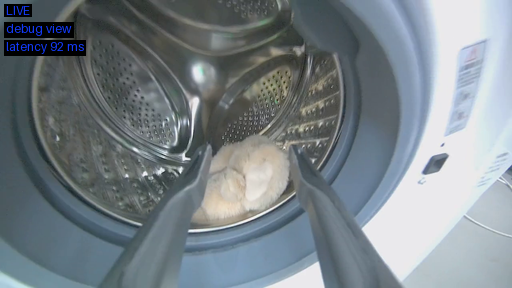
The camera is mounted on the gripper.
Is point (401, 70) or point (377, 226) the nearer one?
Point (401, 70)

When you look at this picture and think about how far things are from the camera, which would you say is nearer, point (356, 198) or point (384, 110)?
Point (384, 110)

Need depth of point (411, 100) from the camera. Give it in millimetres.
135 mm

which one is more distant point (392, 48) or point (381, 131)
Point (381, 131)

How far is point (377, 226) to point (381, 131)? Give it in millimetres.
112 mm

